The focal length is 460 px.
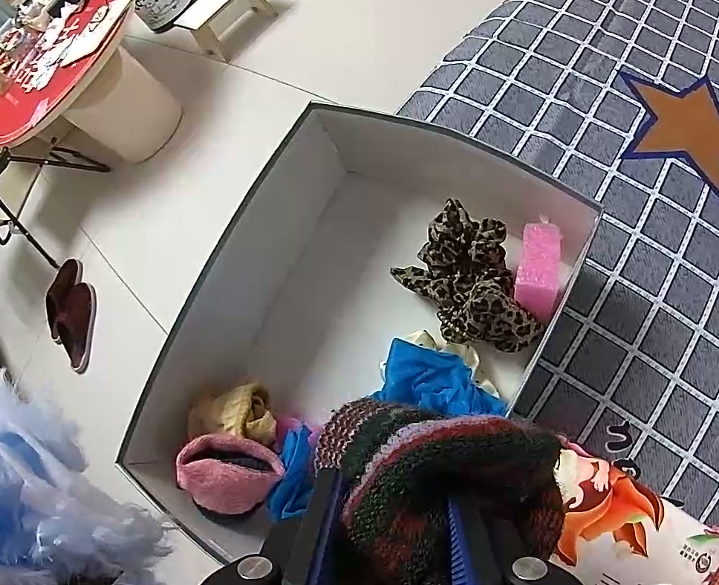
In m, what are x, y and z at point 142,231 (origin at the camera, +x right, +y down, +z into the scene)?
(-0.633, -0.195, 1.232)

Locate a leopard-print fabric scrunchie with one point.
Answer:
[469,279]

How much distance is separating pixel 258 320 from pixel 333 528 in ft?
0.915

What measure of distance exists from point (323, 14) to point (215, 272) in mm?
1339

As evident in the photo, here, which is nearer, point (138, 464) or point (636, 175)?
point (138, 464)

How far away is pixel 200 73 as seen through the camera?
1.388 meters

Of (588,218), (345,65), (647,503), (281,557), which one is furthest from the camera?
(345,65)

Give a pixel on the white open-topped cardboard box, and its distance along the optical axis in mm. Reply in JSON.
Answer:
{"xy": [239, 272], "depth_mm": 311}

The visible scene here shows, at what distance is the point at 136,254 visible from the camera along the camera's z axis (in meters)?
1.214

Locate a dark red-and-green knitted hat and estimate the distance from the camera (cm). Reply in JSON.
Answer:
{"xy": [447, 510], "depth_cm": 9.5}

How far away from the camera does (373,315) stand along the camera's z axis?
339mm

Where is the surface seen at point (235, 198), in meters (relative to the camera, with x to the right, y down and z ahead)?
(-0.321, -0.249, 1.144)

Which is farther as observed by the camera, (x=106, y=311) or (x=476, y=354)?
(x=106, y=311)

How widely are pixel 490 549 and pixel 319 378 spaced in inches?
10.50

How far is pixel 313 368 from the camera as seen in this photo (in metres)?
0.341

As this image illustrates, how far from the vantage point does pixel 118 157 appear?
1393mm

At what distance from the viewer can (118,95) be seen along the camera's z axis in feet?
3.614

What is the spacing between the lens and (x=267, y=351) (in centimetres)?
35.6

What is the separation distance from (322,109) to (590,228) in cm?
18.6

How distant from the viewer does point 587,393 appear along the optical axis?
0.922ft
